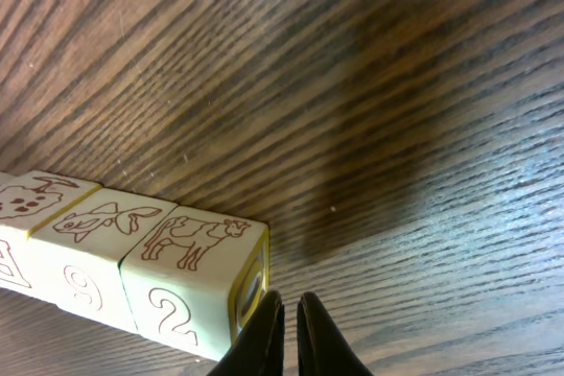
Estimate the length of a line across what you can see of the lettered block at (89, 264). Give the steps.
Actual size ≈ 3.9 cm
Endpoints: (73, 312), (114, 190)
Size in pixels = √((114 - 73)² + (312 - 190)²) = 129 px
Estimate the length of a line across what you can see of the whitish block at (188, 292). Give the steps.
Actual size ≈ 3.9 cm
Endpoints: (172, 346), (214, 213)
Size in pixels = √((214 - 172)² + (346 - 213)²) = 139 px
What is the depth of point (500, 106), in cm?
7.0
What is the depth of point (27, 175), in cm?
11.7
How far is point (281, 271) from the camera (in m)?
0.111
